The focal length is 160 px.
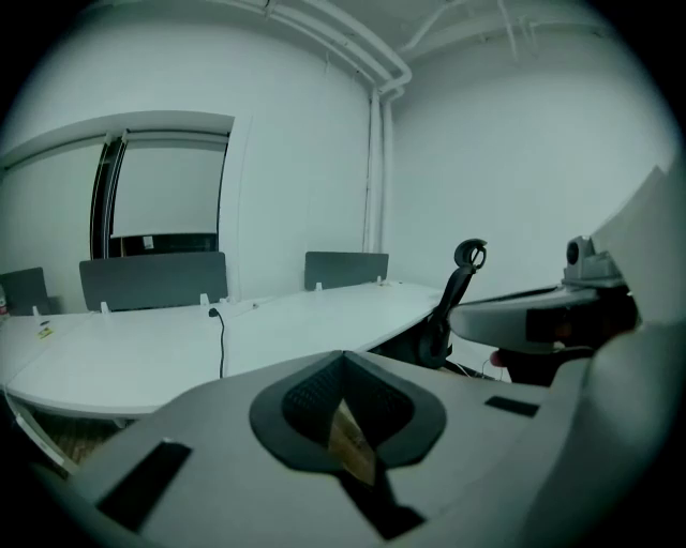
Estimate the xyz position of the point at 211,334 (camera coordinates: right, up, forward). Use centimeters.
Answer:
(-43.3, -19.9, 43.0)

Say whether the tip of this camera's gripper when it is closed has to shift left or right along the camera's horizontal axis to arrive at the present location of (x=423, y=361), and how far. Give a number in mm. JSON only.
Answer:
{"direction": "right", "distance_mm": 456}

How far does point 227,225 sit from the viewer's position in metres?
0.699

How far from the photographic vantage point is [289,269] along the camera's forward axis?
0.981 metres

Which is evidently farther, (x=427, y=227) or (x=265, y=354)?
(x=427, y=227)

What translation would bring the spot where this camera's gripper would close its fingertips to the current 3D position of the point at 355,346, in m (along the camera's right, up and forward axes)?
(0.029, -0.168, 0.361)

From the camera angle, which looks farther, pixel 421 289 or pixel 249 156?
pixel 421 289

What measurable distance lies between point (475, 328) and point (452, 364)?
1678mm

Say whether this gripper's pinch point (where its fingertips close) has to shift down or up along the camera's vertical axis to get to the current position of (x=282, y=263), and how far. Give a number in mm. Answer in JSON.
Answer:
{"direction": "up", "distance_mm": 116}

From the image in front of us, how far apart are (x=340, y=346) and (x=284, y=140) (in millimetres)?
1144

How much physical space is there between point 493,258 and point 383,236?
36.11 inches

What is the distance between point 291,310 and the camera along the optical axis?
0.697 m

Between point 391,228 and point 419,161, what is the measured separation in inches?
27.11

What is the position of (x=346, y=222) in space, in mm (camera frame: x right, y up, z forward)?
(26, 403, 1214)

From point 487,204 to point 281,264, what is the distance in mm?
1509

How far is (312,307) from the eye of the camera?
0.756 m

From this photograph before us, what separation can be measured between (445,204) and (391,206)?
1.572 ft

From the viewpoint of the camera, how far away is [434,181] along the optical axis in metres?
1.164

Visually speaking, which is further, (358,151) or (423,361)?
(358,151)

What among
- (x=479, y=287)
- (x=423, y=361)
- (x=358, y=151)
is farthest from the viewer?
(x=358, y=151)

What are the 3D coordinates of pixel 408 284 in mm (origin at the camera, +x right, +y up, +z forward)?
(581, -89, 1377)

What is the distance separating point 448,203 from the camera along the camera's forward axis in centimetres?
112.0

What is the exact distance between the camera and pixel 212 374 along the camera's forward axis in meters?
0.282

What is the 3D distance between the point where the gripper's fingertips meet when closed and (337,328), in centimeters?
49.2

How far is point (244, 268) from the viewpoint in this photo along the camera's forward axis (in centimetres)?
80.4

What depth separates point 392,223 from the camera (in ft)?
4.814

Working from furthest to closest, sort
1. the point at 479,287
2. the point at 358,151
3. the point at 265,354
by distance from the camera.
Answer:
1. the point at 358,151
2. the point at 479,287
3. the point at 265,354
